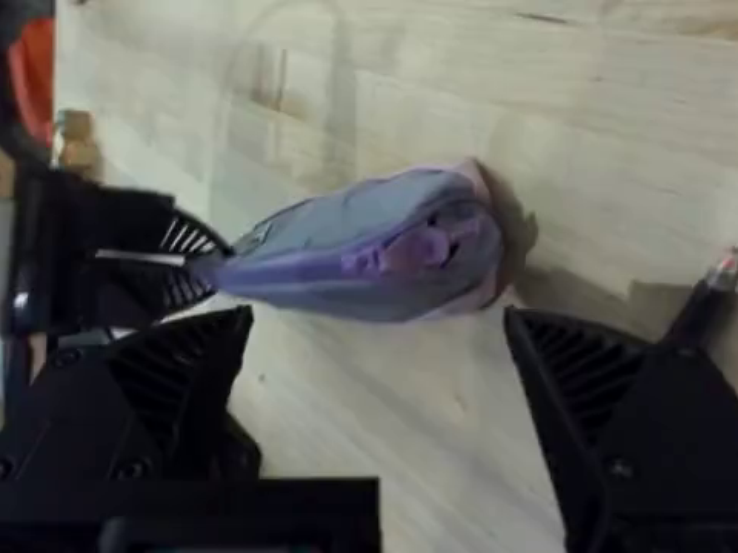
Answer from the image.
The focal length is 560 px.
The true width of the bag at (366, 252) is 3.0 inches.
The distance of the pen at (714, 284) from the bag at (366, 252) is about 5.6 inches.
